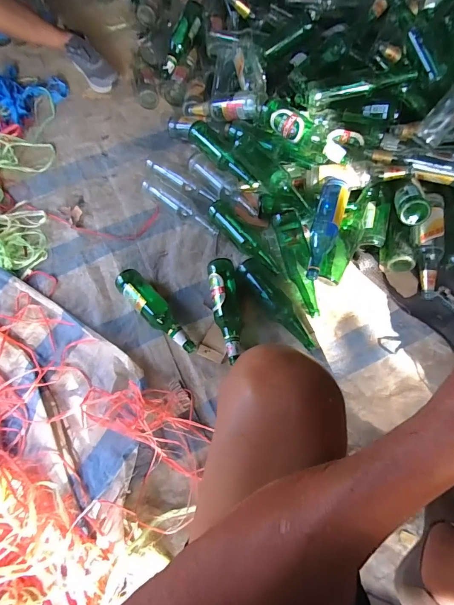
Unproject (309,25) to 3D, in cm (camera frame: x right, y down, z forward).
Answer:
(25.5, -85.7, 105.4)

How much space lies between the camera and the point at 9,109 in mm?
1268

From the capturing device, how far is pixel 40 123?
1250 millimetres

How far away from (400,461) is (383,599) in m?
0.648

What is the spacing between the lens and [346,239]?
0.890 meters

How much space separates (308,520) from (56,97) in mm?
1587

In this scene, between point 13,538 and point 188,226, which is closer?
point 13,538

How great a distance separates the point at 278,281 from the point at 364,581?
64.9cm

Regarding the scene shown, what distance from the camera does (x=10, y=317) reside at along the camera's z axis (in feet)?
2.998

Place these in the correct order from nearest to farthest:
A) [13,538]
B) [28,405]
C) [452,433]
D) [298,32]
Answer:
[452,433], [13,538], [28,405], [298,32]

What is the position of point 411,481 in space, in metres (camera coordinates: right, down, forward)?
(0.107, 0.104, 0.197)

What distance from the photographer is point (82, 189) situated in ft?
3.624

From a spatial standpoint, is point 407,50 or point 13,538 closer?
point 13,538

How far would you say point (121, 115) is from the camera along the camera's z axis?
1.244 metres

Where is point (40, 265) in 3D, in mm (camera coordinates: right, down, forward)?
(-541, -107, 990)

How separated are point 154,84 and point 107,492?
1.325 m

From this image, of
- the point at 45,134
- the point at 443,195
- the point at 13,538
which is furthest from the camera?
the point at 45,134

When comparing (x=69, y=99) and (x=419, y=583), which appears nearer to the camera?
(x=419, y=583)

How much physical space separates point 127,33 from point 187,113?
2.520 feet

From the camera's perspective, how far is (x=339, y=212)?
0.849 metres

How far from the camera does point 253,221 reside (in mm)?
984

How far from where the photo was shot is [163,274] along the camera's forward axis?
0.939 meters

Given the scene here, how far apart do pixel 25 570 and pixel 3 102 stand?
148.6 centimetres
